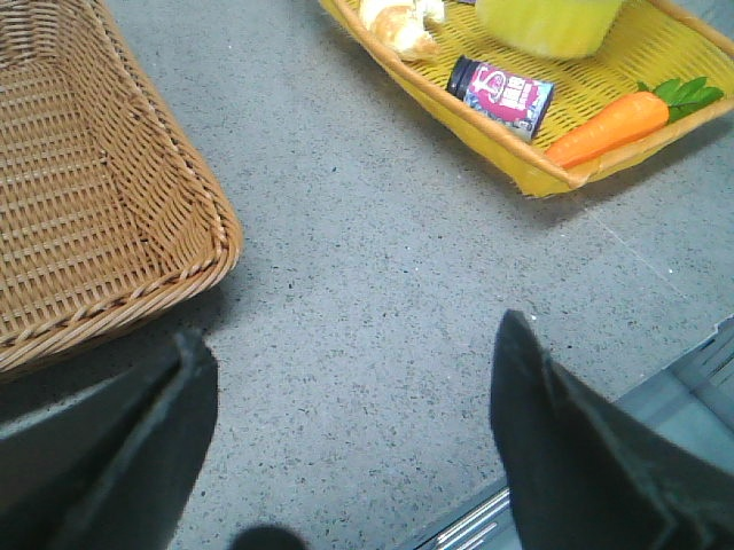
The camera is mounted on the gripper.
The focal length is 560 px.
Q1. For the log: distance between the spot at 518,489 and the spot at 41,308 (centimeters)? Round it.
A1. 29

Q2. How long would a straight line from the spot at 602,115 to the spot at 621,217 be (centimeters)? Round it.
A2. 8

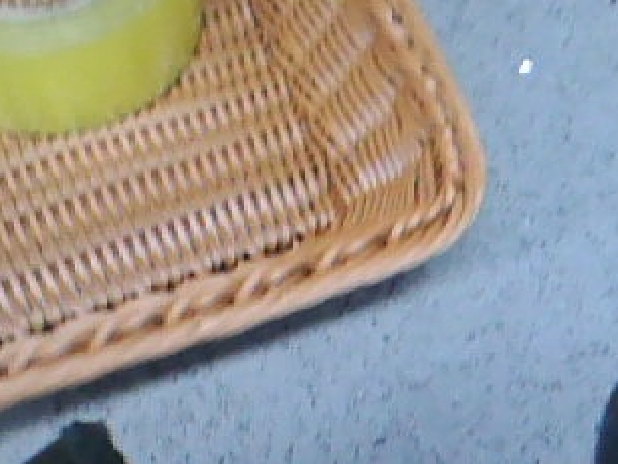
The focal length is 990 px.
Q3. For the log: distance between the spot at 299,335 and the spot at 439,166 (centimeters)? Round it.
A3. 8

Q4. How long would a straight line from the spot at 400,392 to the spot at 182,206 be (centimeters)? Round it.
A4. 10

